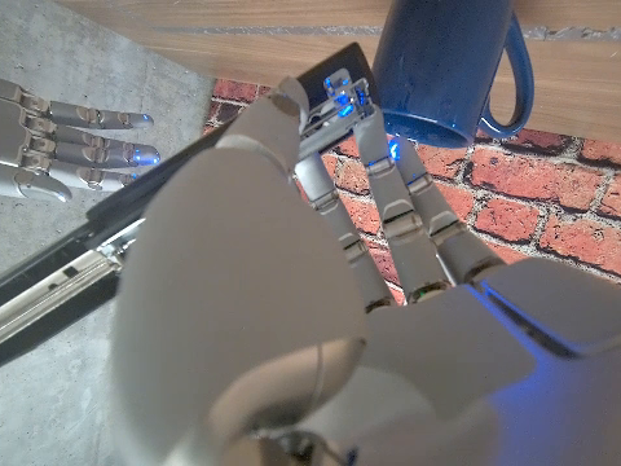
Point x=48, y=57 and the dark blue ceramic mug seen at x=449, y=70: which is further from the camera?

point x=48, y=57

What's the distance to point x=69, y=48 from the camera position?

66.9 cm

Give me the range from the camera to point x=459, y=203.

50.4 cm

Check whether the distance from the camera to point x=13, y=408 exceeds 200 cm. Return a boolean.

false

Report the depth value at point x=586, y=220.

40.6 cm

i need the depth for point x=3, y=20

59.0 cm

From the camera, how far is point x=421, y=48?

17.8 cm

